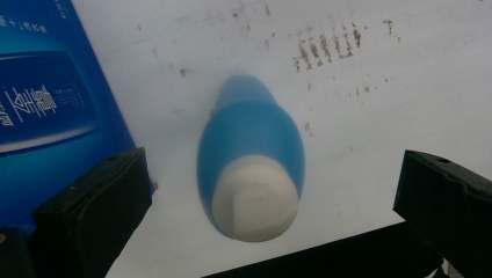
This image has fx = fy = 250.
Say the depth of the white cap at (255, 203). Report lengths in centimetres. about 8.7 cm
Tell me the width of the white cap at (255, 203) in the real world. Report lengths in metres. about 0.031 m
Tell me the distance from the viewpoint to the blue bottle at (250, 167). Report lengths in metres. about 0.093 m
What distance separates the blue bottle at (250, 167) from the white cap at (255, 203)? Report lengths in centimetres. about 1.3 cm
